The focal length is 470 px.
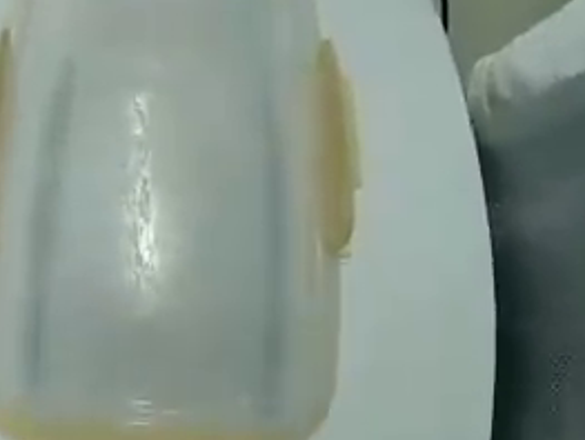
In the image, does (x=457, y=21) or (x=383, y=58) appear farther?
(x=457, y=21)

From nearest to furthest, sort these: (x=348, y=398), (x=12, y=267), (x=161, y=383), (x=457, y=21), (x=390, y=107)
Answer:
1. (x=161, y=383)
2. (x=12, y=267)
3. (x=348, y=398)
4. (x=390, y=107)
5. (x=457, y=21)

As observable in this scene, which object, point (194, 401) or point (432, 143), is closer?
point (194, 401)

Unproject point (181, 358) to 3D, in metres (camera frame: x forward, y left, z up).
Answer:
(0.148, 0.036, -0.046)

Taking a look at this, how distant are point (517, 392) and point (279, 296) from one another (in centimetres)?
18.3

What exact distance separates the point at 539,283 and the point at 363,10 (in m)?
0.18

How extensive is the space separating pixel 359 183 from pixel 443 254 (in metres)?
0.06

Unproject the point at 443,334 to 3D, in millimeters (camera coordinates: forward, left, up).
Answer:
(222, -78, -54)

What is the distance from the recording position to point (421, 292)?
224 millimetres

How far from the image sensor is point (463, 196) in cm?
24.6

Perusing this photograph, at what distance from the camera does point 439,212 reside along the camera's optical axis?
0.24 meters

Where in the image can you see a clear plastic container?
(152,183)

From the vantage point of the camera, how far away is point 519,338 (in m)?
0.25

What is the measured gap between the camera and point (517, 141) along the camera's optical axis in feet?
0.82

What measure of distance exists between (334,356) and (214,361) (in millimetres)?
70

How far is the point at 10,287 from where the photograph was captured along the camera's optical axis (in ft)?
0.54

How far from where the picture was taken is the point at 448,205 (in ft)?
0.79

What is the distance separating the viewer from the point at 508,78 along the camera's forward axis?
251mm
